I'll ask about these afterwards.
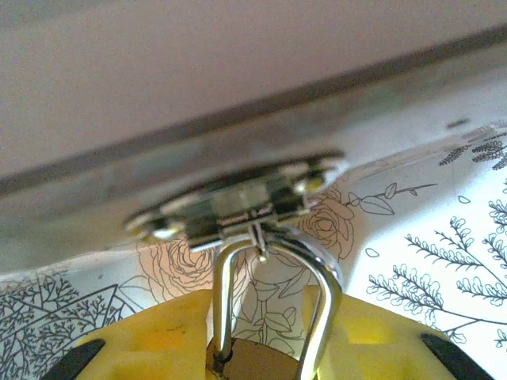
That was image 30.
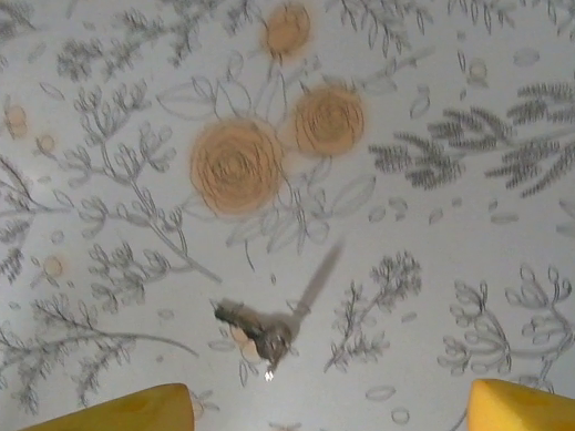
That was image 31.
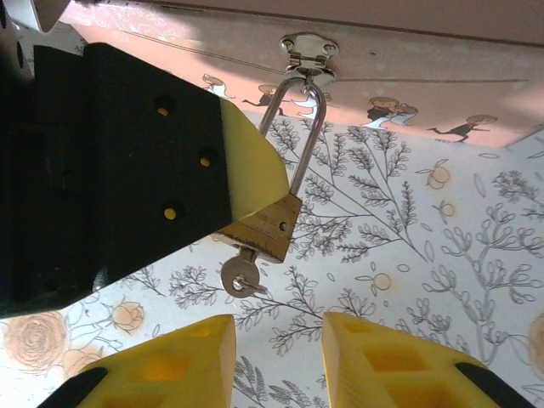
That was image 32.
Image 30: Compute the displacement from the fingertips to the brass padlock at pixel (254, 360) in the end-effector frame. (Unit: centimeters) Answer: Left 0.2 centimetres, down 1.5 centimetres and back 0.8 centimetres.
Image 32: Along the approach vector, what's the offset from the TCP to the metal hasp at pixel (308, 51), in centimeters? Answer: 7.8 centimetres.
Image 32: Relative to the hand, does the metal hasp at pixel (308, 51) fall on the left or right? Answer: Right.
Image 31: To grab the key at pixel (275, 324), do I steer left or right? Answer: Left.
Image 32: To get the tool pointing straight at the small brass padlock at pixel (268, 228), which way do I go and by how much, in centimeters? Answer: Left 0.3 centimetres and up 1.4 centimetres.
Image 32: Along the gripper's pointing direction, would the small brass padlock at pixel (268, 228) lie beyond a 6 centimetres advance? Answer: No.
